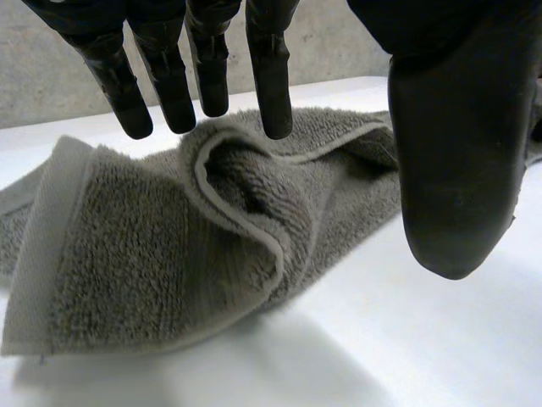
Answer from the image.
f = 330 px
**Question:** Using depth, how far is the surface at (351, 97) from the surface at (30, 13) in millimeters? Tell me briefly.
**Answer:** Best guess: 590 mm.

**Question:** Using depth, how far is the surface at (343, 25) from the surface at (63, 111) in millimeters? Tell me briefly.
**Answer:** Best guess: 682 mm.

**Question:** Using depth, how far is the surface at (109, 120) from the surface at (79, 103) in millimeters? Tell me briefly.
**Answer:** Best guess: 78 mm.

